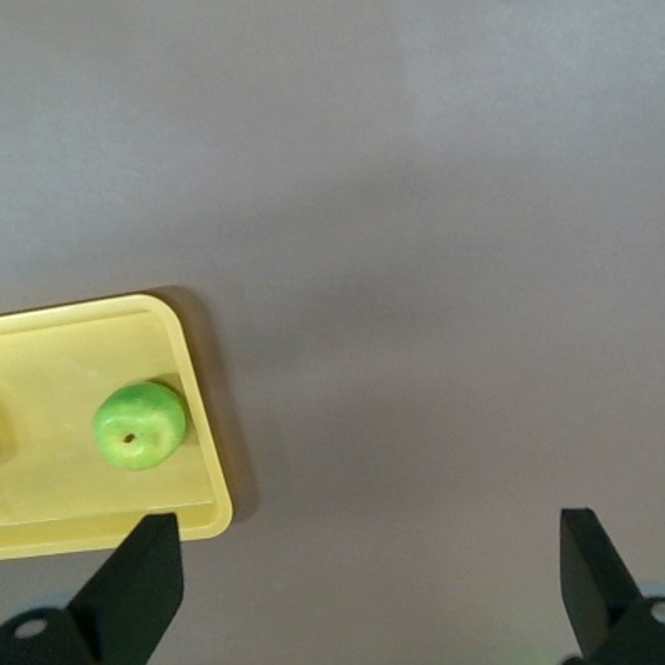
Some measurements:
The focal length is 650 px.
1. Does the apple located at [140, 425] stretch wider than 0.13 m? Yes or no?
no
